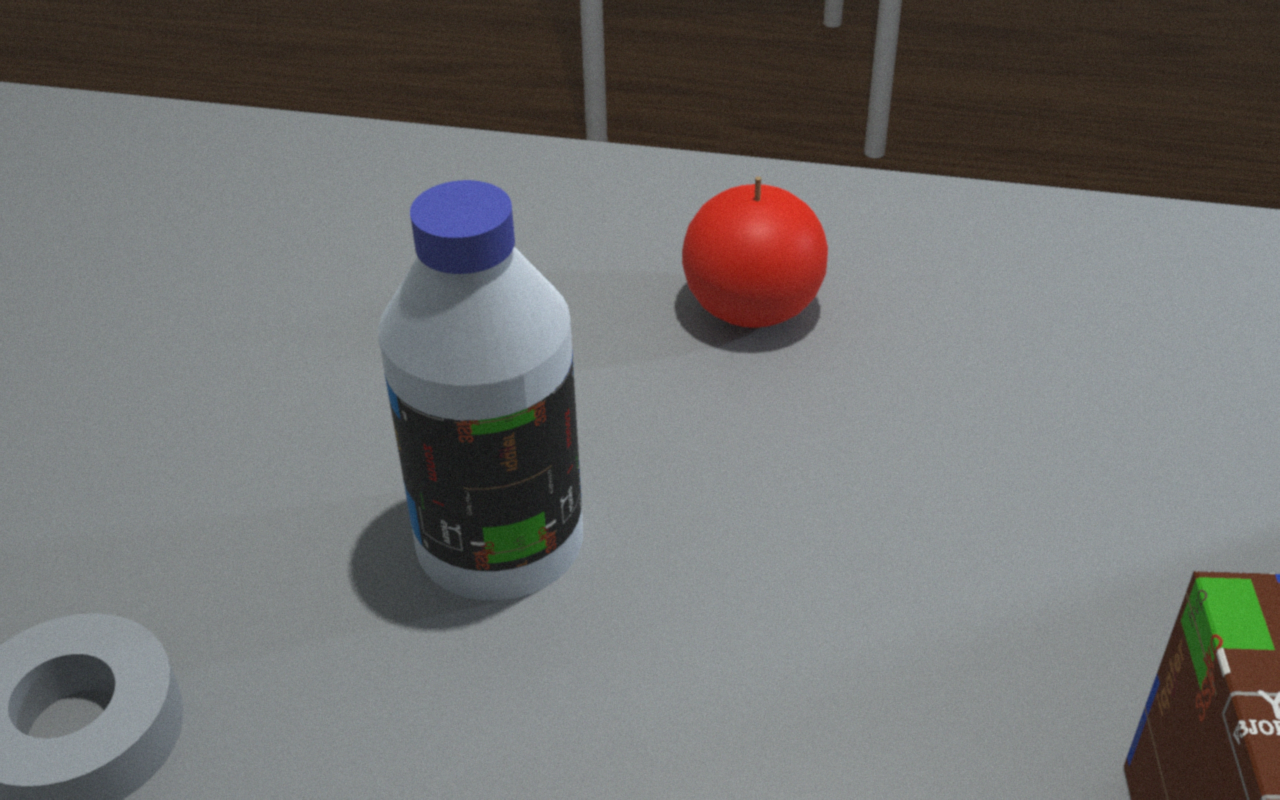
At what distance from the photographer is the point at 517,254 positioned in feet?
1.437

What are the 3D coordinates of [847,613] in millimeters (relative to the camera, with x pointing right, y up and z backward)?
(70, -73, -488)

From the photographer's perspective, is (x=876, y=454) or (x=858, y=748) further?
(x=876, y=454)

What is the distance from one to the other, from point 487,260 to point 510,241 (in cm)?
1.0

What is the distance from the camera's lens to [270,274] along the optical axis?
2.093 feet

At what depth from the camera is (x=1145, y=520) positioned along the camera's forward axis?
518mm

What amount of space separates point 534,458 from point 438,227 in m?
0.084

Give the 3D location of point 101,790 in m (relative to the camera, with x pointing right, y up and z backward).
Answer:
(-0.161, -0.117, -0.431)

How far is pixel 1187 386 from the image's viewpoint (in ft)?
1.878

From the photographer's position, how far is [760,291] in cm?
57.0

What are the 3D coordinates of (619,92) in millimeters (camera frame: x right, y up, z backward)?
(-30, 451, -2107)

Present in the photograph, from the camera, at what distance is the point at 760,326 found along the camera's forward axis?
1.945 feet

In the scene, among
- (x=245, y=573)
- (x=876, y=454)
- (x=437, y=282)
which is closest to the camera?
(x=437, y=282)

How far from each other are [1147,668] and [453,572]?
23.2cm

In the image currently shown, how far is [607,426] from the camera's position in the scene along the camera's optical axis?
1.838ft

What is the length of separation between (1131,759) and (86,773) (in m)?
0.311

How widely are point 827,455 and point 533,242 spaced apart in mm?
185

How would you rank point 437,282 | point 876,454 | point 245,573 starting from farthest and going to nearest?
point 876,454 > point 245,573 > point 437,282

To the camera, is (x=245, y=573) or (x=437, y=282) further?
(x=245, y=573)

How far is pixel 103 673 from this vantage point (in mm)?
461

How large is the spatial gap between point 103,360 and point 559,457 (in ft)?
0.774

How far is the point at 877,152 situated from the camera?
6.425 ft

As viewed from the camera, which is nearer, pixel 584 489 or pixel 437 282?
pixel 437 282
